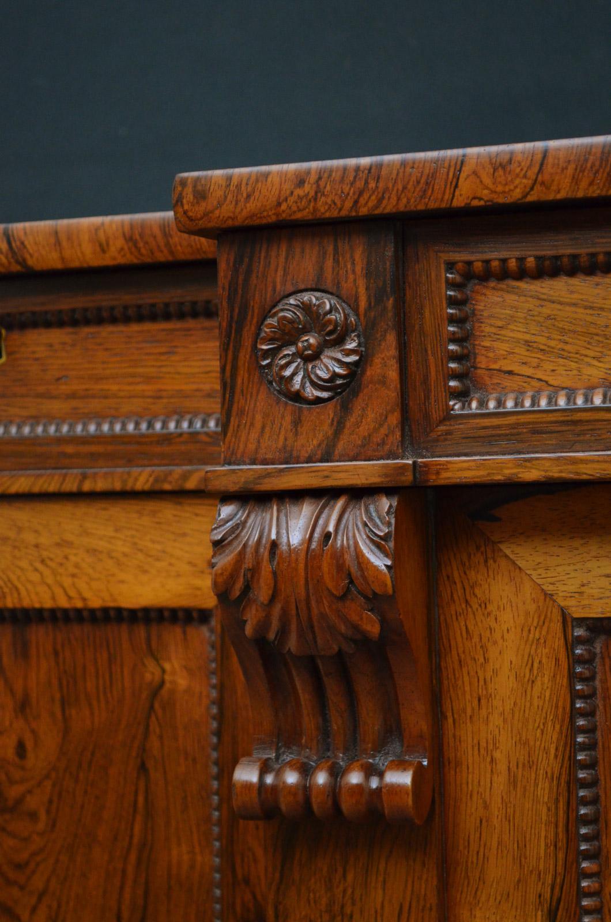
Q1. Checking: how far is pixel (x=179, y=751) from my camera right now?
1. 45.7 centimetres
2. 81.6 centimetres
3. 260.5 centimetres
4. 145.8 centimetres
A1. 2. 81.6 centimetres

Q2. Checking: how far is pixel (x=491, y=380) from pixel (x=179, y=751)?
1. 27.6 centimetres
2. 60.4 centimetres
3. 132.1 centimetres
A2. 1. 27.6 centimetres

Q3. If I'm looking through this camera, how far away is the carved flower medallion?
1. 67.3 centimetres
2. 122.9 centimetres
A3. 1. 67.3 centimetres

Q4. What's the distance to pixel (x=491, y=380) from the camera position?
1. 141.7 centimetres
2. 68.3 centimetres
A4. 2. 68.3 centimetres

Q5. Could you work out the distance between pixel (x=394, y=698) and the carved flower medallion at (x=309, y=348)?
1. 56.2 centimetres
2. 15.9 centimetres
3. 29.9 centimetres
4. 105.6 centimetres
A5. 2. 15.9 centimetres

